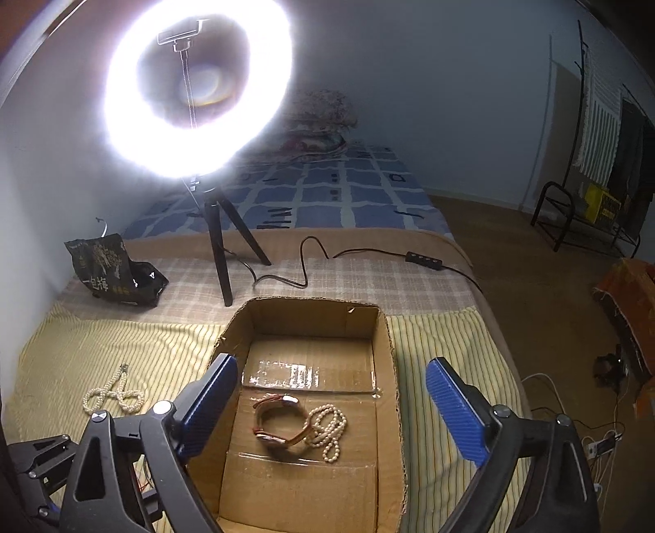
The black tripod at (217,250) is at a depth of 0.35 metres.
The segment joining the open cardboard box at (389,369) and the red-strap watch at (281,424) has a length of 0.13 metres.
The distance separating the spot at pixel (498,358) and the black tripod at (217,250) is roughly 0.43 metres.
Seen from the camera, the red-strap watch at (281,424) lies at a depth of 0.23 metres.
